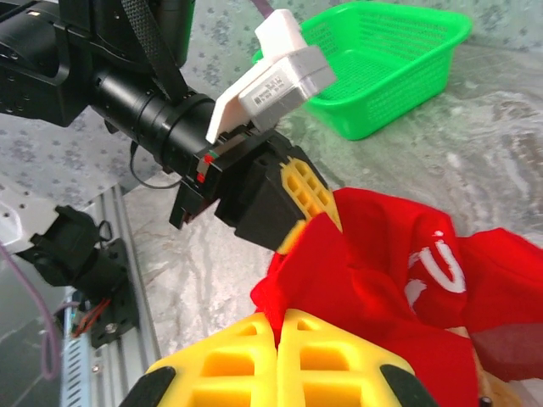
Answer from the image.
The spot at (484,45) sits 60.4 centimeters from the camera.
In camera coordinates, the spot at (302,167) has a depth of 22.8 centimeters.
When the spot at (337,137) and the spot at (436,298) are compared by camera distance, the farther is the spot at (337,137).
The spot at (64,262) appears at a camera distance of 41.2 centimeters.
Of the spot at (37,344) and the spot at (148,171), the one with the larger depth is the spot at (148,171).
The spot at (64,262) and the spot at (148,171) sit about 39.6 centimeters from each other.
